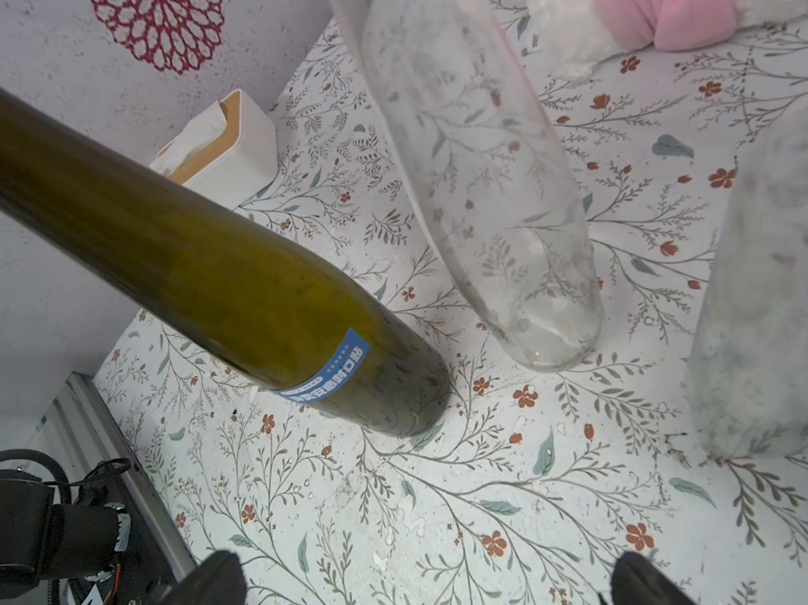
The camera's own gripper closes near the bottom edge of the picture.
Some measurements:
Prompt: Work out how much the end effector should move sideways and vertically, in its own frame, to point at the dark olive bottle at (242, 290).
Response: Shift 8 cm to the left and 3 cm up.

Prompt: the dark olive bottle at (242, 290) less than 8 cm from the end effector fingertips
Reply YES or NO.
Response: NO

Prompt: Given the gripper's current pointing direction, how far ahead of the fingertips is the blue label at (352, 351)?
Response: It's 13 cm.

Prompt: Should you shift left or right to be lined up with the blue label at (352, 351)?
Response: I'd say left.

